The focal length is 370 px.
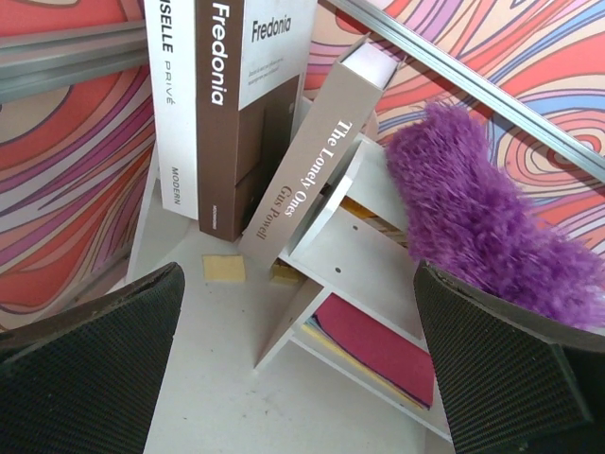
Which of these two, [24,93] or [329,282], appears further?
[329,282]

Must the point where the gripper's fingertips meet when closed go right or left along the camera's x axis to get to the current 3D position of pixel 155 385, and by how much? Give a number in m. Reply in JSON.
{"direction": "left", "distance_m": 0.046}

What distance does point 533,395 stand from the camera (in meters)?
0.074

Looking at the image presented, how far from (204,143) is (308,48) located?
181 mm

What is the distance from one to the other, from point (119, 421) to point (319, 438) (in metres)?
0.539

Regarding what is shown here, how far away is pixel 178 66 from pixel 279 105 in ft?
0.393

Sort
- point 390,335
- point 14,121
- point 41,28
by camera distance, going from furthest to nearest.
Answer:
1. point 390,335
2. point 14,121
3. point 41,28

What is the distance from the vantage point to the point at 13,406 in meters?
0.062

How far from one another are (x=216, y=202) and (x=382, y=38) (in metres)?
0.462

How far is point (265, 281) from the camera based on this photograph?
71.4cm

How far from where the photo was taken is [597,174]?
2.057 feet

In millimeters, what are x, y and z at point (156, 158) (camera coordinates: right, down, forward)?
(-164, -76, 415)

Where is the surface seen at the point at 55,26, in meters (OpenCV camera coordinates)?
(-0.203, -0.164, 0.302)

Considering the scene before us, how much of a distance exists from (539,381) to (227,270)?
0.646m

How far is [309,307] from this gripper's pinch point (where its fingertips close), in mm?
336

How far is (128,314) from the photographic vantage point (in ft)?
0.330

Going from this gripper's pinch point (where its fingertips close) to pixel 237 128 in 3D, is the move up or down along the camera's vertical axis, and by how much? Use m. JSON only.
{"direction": "up", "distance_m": 0.100}

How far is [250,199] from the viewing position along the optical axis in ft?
1.295

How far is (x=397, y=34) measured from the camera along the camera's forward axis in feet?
1.998

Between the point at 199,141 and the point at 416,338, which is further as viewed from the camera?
the point at 416,338

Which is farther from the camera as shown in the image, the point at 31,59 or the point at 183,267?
the point at 183,267

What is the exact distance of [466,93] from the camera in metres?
0.655

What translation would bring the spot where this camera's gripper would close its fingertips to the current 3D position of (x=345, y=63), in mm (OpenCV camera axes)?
(33, -138, 124)

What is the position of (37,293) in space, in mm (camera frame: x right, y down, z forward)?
(-368, 93, 510)

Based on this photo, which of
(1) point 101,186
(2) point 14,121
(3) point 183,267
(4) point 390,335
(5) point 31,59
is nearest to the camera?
(5) point 31,59

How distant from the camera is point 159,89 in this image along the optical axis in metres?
0.316
